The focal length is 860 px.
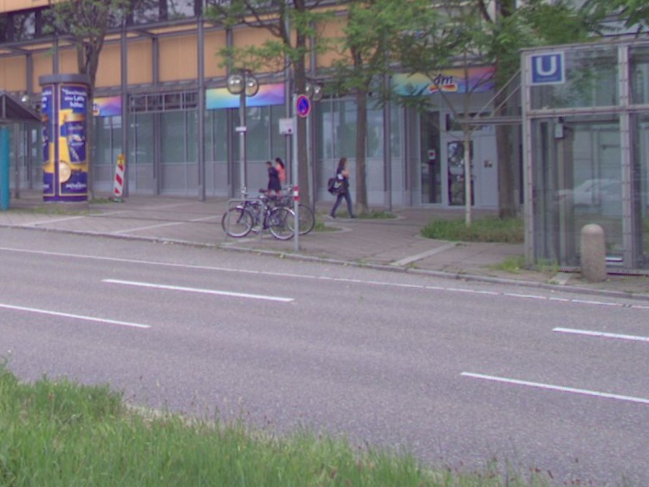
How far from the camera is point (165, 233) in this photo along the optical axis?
20.8m

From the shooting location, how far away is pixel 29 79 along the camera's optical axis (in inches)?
1419

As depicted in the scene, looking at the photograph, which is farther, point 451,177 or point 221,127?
point 221,127

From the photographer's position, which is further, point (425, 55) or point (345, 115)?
point (345, 115)

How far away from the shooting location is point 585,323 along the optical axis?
10782 millimetres

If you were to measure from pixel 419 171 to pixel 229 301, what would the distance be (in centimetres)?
2020

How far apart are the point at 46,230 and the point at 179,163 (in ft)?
43.7

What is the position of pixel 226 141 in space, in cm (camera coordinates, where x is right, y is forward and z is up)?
(-367, 3282, 372)

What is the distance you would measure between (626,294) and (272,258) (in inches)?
245

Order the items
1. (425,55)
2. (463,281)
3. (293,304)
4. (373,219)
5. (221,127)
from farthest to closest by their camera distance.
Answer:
(221,127) → (373,219) → (425,55) → (463,281) → (293,304)

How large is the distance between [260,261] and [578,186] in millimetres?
5604

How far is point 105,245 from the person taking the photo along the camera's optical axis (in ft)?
62.1

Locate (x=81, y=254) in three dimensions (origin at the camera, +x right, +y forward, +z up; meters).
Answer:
(-4.91, 17.17, -0.27)

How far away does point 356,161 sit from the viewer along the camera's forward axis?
26.0 metres

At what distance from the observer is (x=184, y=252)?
17.8 meters

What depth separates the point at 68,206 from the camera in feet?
83.1

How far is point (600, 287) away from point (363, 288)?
10.9ft

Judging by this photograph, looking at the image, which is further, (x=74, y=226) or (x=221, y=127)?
(x=221, y=127)

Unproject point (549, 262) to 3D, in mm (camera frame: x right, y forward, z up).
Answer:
(3365, 14807, -251)

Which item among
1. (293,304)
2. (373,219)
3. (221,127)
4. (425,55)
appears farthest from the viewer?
(221,127)

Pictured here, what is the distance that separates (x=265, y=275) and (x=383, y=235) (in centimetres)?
706

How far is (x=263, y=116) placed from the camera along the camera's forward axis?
107 feet

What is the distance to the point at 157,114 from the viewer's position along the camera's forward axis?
103 feet
